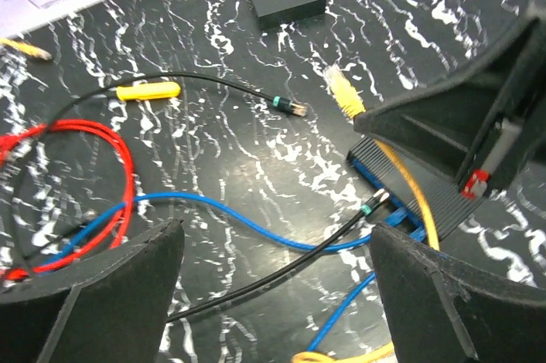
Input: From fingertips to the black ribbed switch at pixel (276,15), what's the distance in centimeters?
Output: 41.2 cm
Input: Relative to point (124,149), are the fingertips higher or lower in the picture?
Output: lower
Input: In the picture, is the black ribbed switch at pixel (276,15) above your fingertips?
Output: yes
